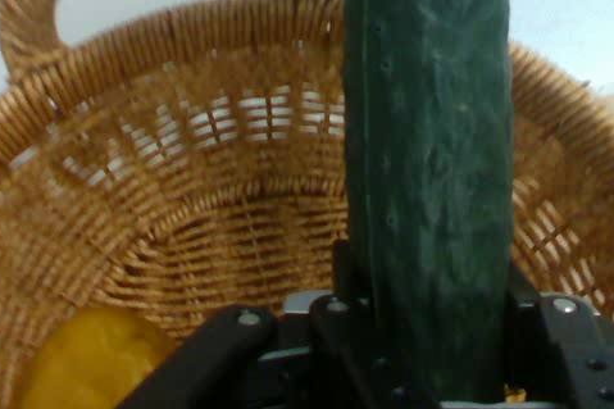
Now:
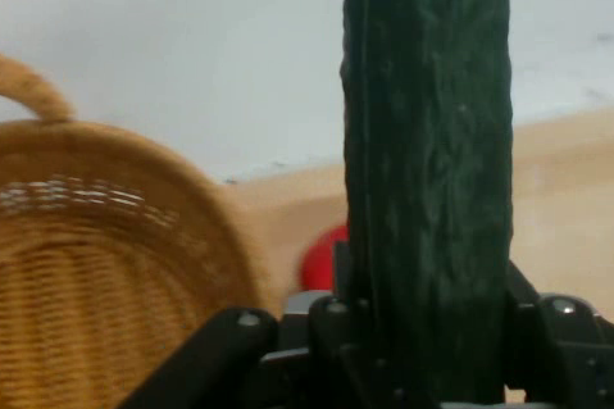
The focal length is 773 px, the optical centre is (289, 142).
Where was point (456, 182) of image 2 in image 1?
moved
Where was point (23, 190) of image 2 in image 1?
[231, 111]
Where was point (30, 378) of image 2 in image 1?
hidden
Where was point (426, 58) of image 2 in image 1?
moved
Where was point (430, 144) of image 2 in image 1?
moved
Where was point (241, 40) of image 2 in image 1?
out of view
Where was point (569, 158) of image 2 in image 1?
out of view
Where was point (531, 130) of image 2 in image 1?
out of view
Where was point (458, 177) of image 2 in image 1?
moved
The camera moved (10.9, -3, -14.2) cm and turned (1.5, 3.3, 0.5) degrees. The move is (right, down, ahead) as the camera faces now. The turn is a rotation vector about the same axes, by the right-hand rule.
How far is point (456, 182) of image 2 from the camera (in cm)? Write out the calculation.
In image 1: it moved, so can't triangulate
Depth ≈ 13.5 cm
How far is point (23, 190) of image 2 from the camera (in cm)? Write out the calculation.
In image 1: (231, 111)
Lens distortion: small
With the camera's turn undone = (231, 111) rotated by (-1.5, -3.3, -0.5) degrees = (186, 132)
Parallax in x = 186 - 23 = 163 px
Pixels from centre = 186 - 289 = -103 px
Depth = (focal length · move right - pixels from centre · move ahead) / parallax = (773 · 10.9 - (-103) · (-14.2)) / 163 = (8425.7 - 1462.6) / 163 = 6963.1 / 163 = 42.7 cm
